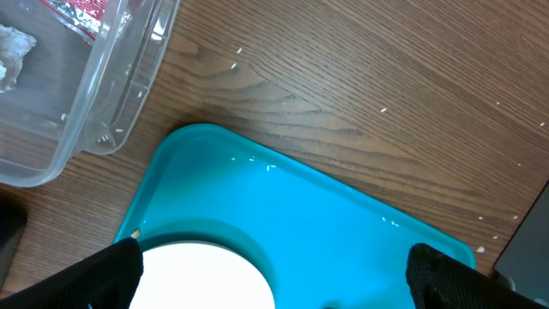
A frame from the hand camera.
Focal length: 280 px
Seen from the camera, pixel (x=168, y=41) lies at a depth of 24.6 centimetres.
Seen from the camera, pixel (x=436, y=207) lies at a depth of 33.9 centimetres.
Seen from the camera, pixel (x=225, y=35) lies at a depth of 25.4 centimetres.
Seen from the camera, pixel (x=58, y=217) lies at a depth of 26.7 centimetres.
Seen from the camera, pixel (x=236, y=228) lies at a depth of 29.8 centimetres.
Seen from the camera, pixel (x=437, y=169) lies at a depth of 32.7 centimetres.
